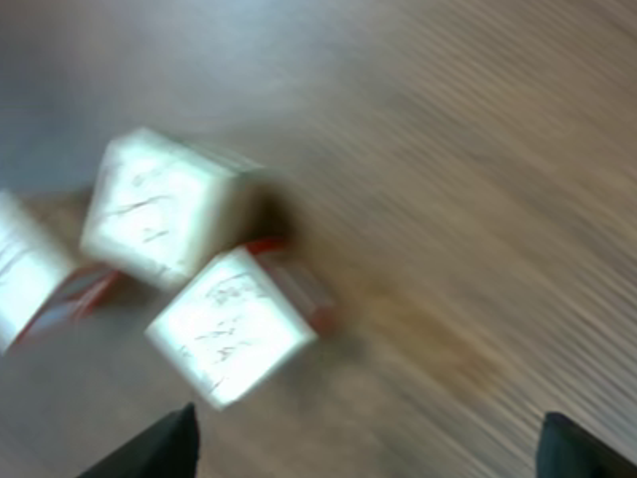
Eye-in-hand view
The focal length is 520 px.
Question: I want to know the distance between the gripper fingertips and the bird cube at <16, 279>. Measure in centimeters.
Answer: My estimate: 10.5 centimeters.

